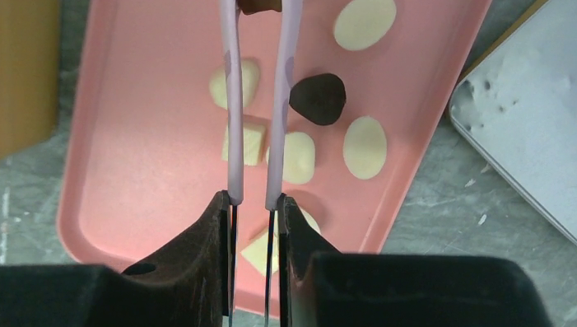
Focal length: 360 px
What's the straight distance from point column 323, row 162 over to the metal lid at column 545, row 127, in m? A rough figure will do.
0.15 m
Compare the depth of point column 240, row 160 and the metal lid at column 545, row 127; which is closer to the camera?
point column 240, row 160
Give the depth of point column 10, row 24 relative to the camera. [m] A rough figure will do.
0.17 m
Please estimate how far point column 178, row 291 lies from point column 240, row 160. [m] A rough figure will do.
0.08 m
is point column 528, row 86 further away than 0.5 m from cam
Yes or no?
no
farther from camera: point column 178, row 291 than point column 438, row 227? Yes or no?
no
